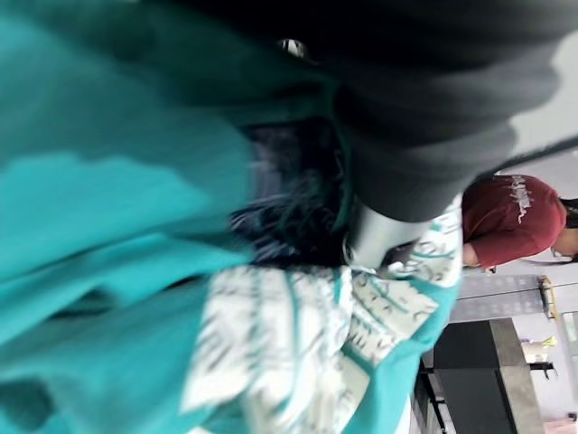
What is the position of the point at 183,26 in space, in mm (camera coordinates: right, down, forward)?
(-40, -70, 96)

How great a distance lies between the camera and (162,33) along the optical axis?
0.104 meters

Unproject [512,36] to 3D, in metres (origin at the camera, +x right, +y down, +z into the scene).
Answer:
(0.061, -0.054, 0.077)

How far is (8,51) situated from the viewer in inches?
3.49

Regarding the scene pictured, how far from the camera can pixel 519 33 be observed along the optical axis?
0.076 m

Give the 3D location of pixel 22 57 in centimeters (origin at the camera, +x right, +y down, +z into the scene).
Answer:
(-9.8, -6.0, 9.6)

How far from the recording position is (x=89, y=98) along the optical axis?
108mm

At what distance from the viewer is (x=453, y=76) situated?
3.47 inches

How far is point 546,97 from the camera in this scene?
95 millimetres

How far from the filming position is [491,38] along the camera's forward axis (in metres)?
0.078

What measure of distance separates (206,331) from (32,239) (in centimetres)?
6.5

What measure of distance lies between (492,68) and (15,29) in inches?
6.18

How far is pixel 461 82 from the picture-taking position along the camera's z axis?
89mm

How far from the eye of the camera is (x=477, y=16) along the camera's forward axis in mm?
74

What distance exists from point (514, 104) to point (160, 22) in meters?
0.130
